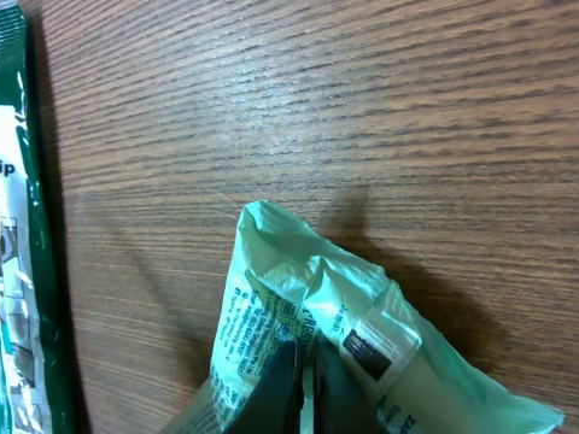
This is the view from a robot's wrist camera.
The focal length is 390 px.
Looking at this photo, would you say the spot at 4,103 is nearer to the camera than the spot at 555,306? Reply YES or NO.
NO
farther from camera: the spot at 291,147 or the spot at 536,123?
spot at 291,147
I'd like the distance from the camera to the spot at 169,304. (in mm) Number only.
153
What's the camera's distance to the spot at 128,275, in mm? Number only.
164
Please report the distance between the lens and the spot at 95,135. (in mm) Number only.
158
